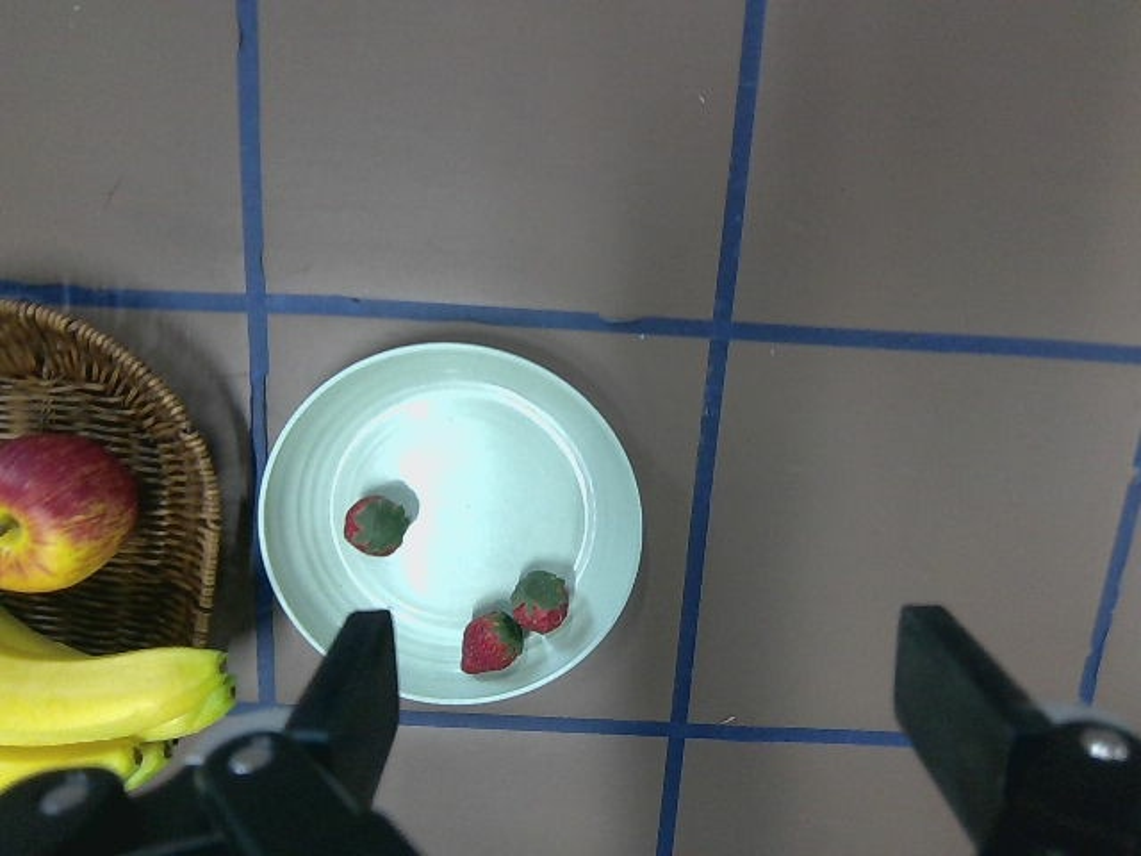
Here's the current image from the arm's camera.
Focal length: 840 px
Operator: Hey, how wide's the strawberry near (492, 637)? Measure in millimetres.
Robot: Somewhere near 31 millimetres.
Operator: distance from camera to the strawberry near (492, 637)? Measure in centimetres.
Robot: Around 43.9 centimetres.
